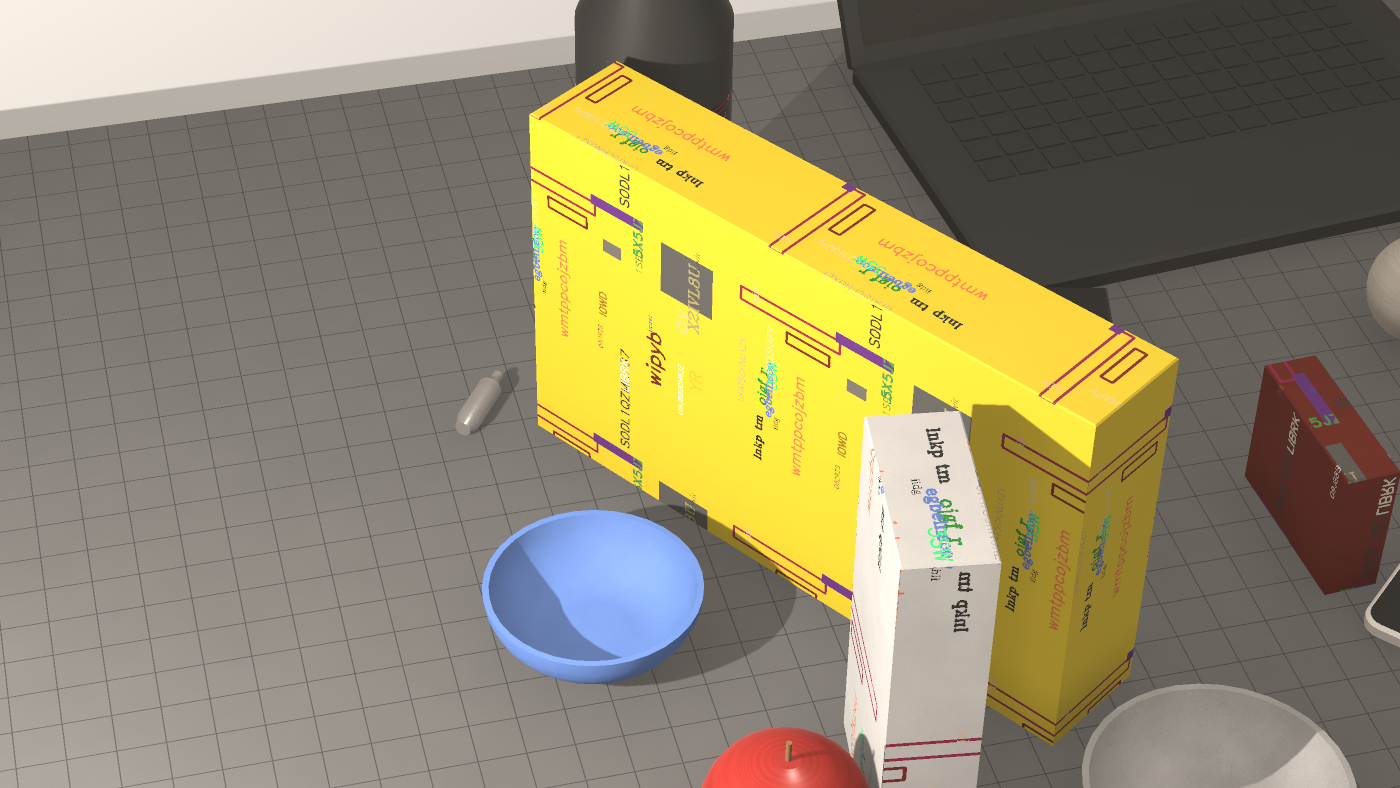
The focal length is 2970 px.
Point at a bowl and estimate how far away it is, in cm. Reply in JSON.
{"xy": [593, 595], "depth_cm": 137.6}
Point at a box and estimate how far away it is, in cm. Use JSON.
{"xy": [1321, 474], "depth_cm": 136.7}
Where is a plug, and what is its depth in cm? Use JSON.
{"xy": [479, 404], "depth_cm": 146.6}
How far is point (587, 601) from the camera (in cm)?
137.3
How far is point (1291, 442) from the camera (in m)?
1.391
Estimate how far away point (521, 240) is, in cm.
158.4
